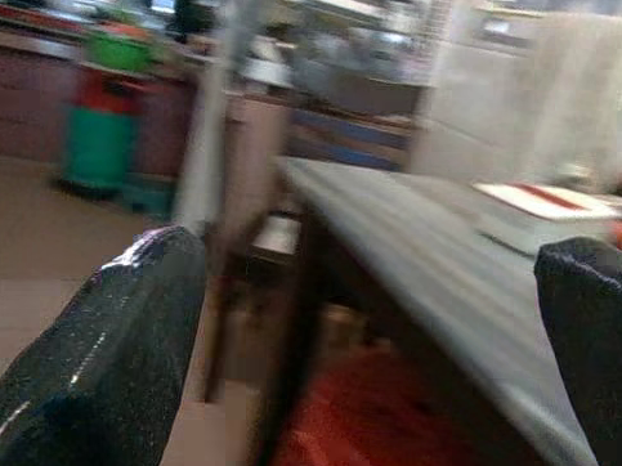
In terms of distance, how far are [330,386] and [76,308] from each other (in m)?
0.687

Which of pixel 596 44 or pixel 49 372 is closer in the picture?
pixel 49 372

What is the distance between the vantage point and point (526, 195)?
0.646m

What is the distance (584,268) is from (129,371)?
0.071 meters

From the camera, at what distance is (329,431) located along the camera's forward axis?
65.7 cm

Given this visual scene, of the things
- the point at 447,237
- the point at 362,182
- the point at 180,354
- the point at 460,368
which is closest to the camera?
the point at 180,354

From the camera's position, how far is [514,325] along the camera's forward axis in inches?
16.80

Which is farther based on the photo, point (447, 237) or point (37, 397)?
point (447, 237)

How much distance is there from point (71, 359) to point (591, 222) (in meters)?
0.662

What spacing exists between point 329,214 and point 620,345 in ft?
1.959

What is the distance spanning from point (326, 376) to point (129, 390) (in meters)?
0.705

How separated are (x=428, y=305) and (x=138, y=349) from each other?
0.398 m

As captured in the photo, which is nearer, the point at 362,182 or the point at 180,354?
the point at 180,354

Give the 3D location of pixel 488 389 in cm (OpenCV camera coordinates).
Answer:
(12.8, 11.3, 36.9)

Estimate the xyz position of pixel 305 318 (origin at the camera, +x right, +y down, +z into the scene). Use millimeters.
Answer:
(-7, 136, 824)

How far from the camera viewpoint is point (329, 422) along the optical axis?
26.25 inches

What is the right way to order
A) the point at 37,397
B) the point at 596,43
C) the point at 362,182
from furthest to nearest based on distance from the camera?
the point at 596,43
the point at 362,182
the point at 37,397

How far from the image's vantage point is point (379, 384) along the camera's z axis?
74.2cm

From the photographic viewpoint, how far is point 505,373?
0.358 meters

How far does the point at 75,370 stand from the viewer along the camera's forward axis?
6.1 cm

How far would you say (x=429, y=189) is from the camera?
32.53 inches

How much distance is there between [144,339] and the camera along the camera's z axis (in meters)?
0.070

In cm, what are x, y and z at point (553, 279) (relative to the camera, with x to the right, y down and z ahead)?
(4.5, 0.9, 9.4)
